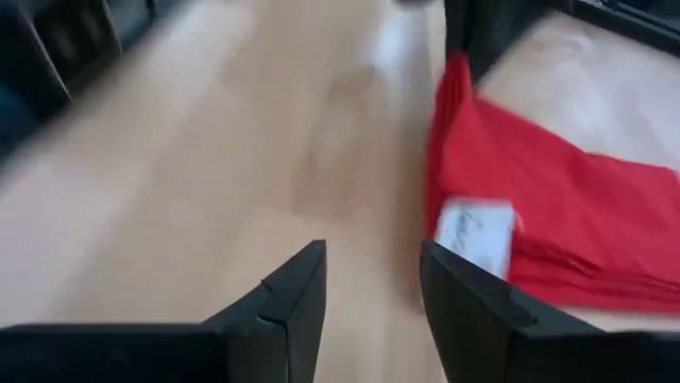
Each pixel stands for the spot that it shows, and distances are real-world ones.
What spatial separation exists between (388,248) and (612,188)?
174 millimetres

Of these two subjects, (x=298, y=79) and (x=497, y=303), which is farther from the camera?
(x=298, y=79)

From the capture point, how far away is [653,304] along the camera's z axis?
0.19 meters

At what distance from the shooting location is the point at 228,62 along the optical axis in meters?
0.22

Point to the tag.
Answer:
(475,234)

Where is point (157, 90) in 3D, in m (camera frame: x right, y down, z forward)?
(-0.099, -0.055, 0.185)

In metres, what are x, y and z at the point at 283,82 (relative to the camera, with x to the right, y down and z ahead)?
(-0.037, -0.070, 0.219)

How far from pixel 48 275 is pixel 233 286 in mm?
62

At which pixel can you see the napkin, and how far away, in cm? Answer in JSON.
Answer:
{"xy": [553, 213], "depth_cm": 20.4}

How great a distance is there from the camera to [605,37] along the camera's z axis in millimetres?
469

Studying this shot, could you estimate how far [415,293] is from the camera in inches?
6.01

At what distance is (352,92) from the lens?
0.762 feet

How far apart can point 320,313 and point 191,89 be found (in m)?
0.15

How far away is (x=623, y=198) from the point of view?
225 millimetres

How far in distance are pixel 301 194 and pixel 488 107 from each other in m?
0.17

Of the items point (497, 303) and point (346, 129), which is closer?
point (497, 303)

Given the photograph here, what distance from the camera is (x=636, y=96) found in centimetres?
36.9

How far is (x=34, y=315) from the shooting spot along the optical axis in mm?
110

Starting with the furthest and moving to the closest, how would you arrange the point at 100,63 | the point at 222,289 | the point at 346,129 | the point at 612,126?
the point at 612,126, the point at 346,129, the point at 100,63, the point at 222,289
